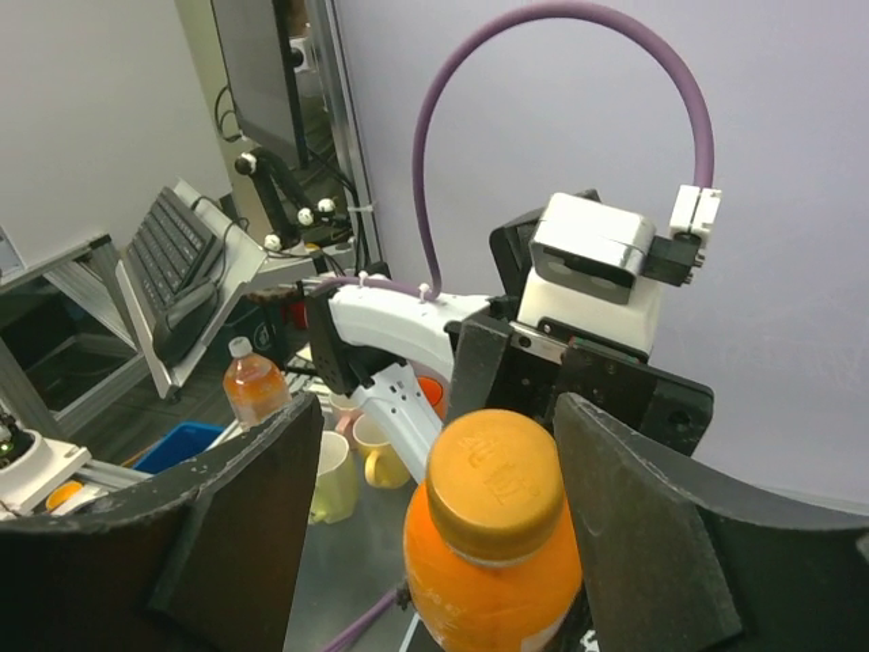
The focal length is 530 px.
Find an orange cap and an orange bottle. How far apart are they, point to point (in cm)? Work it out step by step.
Orange cap: at (493, 478), depth ~ 14.3 cm
Orange bottle: at (254, 386), depth ~ 80.8 cm
Gap in the image plane ~ 30.0 cm
Depth gap = 80.8 - 14.3 = 66.5 cm
Distance = sqrt(gap in the image plane**2 + depth gap**2) = sqrt(30.0**2 + 66.5**2) = 73.0 cm
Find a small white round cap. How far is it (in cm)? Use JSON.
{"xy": [239, 345], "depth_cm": 80.7}
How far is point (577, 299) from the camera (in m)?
0.232
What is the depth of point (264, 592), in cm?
10.1
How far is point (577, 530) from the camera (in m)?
0.121
